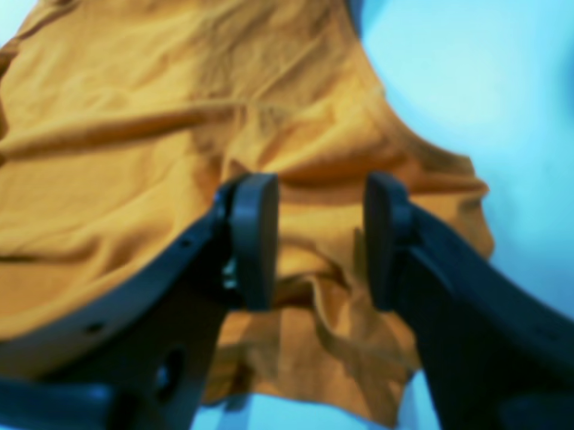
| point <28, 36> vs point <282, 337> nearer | Point <282, 337>. |
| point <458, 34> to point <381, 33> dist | 0.042 metres. |
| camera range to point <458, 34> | 0.170 metres. |
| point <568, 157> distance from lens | 0.151 metres. |
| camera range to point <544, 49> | 0.157 metres. |
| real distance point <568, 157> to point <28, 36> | 0.355 metres. |
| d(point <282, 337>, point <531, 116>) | 0.170 metres. |
